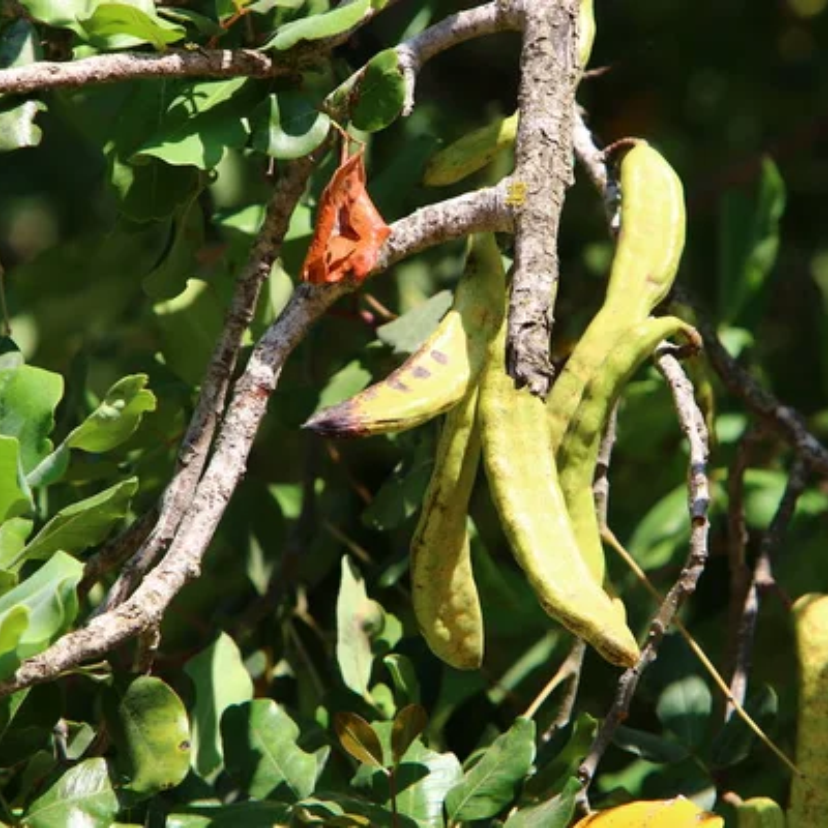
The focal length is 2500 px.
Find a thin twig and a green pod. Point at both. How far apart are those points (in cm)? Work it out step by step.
Thin twig: pixel (239, 446), depth ≈ 84.5 cm
Green pod: pixel (541, 514), depth ≈ 82.9 cm
Difference in the image plane ≈ 10.4 cm
Depth difference = 84.5 − 82.9 = 1.6 cm
Total distance = √(difference in the image plane² + depth difference²) = √(10.4² + 1.6²) = 10.5 cm
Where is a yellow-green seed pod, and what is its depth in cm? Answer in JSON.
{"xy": [450, 545], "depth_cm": 88.5}
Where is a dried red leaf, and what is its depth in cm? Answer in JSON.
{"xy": [346, 226], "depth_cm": 87.3}
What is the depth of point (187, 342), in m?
1.067
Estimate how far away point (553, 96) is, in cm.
88.5
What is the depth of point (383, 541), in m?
1.113
